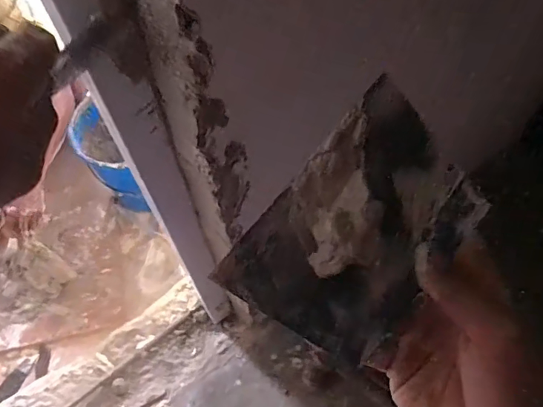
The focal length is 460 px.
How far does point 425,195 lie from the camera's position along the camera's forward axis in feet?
0.867

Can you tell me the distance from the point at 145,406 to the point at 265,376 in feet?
0.632

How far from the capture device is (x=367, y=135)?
0.258 m

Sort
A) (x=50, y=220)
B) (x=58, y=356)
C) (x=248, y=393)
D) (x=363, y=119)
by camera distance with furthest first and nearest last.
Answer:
(x=50, y=220)
(x=58, y=356)
(x=248, y=393)
(x=363, y=119)

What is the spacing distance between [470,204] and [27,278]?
3.627 feet

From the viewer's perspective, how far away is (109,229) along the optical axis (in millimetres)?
1213

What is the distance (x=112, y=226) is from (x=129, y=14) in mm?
991

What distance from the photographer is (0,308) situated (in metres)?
1.095

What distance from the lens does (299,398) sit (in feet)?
2.373

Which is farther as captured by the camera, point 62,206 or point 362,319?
point 62,206

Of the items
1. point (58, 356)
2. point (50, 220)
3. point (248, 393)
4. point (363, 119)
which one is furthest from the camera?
point (50, 220)

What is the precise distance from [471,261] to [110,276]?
1.021 meters

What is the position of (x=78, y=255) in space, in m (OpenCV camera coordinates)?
(-0.499, 0.133, 1.196)

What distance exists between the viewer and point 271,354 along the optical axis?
757mm

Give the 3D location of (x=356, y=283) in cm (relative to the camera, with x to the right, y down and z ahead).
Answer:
(4.7, 4.5, 25.9)

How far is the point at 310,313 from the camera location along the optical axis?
0.841 feet

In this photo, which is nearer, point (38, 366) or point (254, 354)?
point (254, 354)

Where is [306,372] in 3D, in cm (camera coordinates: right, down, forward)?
(5.6, 26.6, 73.0)

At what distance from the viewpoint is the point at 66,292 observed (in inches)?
44.44

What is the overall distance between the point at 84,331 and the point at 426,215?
99.6 centimetres

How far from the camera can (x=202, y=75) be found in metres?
0.289

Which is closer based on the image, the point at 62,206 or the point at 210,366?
the point at 210,366

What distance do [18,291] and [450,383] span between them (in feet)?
3.635
